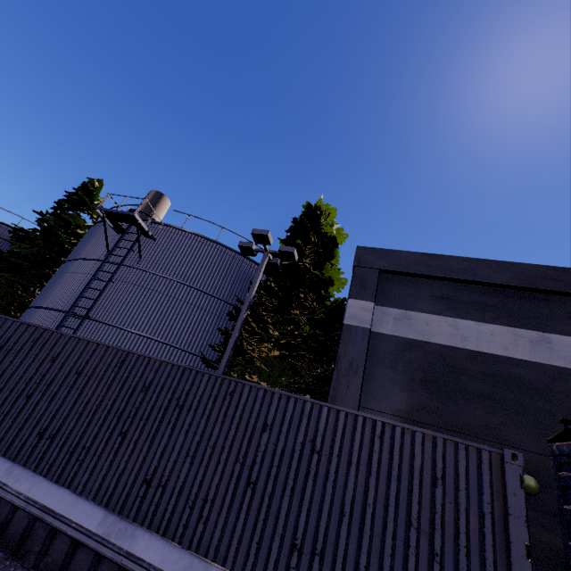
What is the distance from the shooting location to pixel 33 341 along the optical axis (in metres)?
6.55

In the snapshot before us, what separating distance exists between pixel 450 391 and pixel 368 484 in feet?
19.5

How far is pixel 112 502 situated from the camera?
4.54m

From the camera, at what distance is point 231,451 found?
15.1 ft

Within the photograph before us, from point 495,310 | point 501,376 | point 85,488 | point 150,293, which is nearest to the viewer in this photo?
point 85,488

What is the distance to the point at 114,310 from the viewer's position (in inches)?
538

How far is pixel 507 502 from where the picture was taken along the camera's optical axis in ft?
11.8

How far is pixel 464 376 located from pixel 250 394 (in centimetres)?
717

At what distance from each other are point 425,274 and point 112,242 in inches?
624

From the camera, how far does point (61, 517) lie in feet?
14.3

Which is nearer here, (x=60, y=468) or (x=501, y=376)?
(x=60, y=468)

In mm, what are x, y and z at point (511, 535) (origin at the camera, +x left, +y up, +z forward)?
(-2729, -3020, 3445)

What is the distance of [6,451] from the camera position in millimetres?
5312

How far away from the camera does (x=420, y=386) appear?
8.78 metres

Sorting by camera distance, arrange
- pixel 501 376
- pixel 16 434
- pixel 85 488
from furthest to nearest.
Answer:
pixel 501 376
pixel 16 434
pixel 85 488

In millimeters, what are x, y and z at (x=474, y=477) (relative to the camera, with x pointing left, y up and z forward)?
(-2544, -2592, 3850)

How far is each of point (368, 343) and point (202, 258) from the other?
10.1 m

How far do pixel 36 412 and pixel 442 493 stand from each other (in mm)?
7259

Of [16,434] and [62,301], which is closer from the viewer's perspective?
[16,434]

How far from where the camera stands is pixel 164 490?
176 inches

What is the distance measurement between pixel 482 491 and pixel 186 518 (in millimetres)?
4127

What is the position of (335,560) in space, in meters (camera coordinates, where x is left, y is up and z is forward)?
(-0.65, -3.54, 3.67)

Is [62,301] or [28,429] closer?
[28,429]
